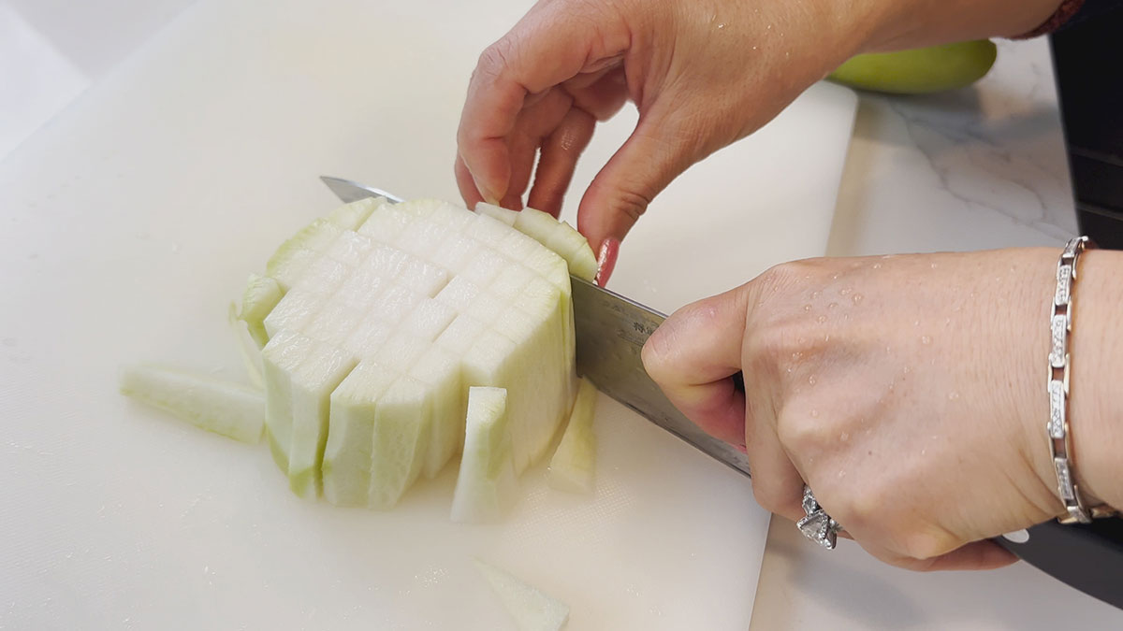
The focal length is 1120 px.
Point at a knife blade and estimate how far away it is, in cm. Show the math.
Pixel: (606, 347)
Endpoints: (324, 175), (748, 462)
Size in pixels = √((748 − 324)² + (462 − 175)²) = 512 px
Real size ≈ 14.1 cm
Depth = focal length × real size / size in pixels = 1120 × 14.1 / 512 = 30.8 cm
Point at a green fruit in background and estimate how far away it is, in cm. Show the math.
Pixel: (920, 68)
Endpoints: (827, 78), (996, 55)
Size in pixels = √((996 − 827)² + (78 − 55)²) = 171 px
Real size ≈ 6.1 cm
Depth = focal length × real size / size in pixels = 1120 × 6.1 / 171 = 40.0 cm
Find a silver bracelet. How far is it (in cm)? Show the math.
Pixel: (1061, 387)
Endpoints: (1068, 241), (1068, 523)
Size in pixels = 523 − 241 = 282 px
Real size ≈ 5.3 cm
Depth = focal length × real size / size in pixels = 1120 × 5.3 / 282 = 21.0 cm
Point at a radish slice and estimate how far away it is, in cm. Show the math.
Pixel: (198, 400)
Endpoints: (122, 375), (264, 422)
Size in pixels = √((264 − 122)² + (422 − 375)²) = 150 px
Real size ≈ 4.2 cm
Depth = focal length × real size / size in pixels = 1120 × 4.2 / 150 = 31.4 cm
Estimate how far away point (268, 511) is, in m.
0.30
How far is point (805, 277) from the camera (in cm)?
25.1
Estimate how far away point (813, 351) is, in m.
0.24
